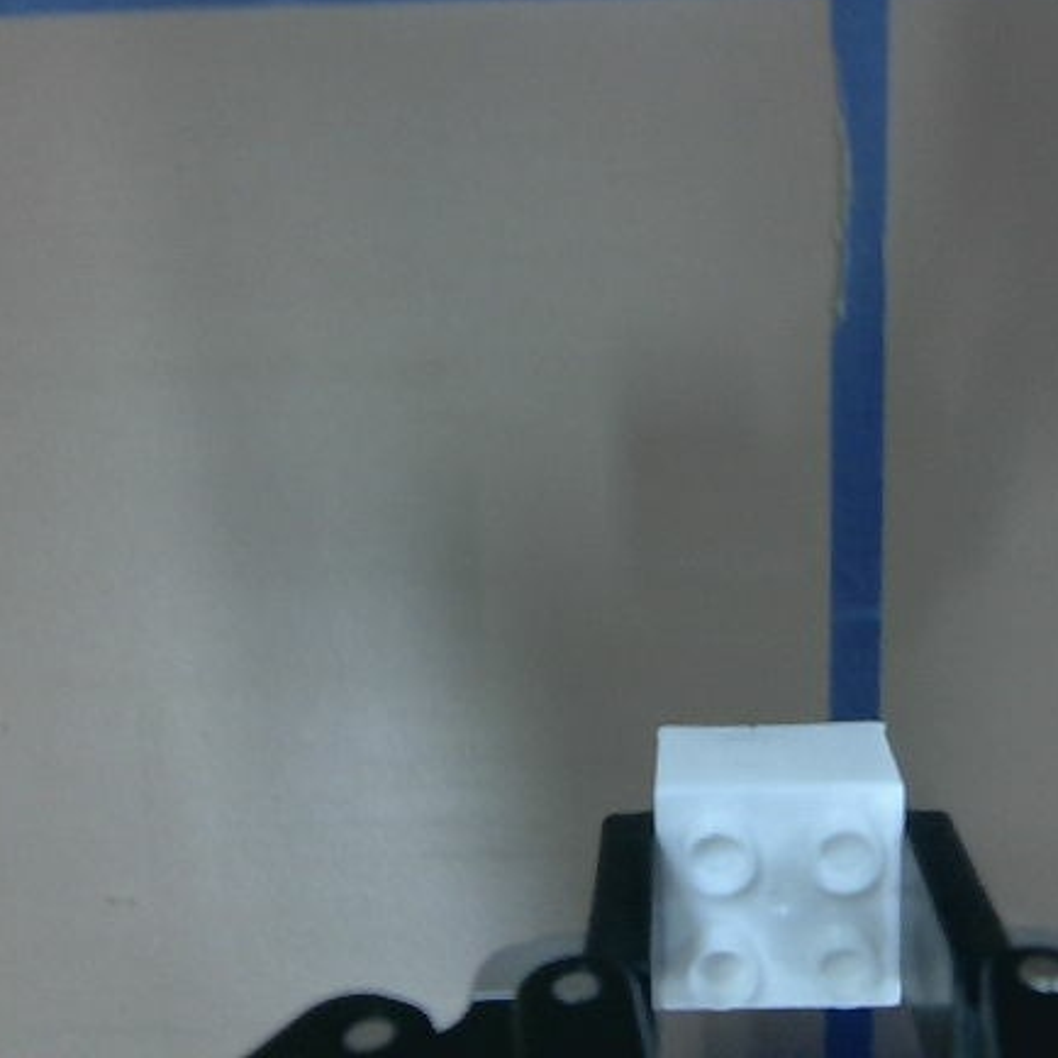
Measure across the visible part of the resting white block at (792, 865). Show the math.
Physical size ≈ 3.0 cm
Edges: (659, 865), (898, 865)
Size in pixels = 898 - 659 = 239 px
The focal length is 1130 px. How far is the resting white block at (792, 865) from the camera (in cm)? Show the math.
Depth = focal length · physical size / size in pixels = 1130 · 3.0 / 239 = 14.2 cm
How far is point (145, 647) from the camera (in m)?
0.220
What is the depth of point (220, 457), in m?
0.211
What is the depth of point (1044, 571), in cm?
21.4
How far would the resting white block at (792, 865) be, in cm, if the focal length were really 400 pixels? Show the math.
Depth = focal length · physical size / size in pixels = 400 · 3.0 / 239 = 5.0 cm
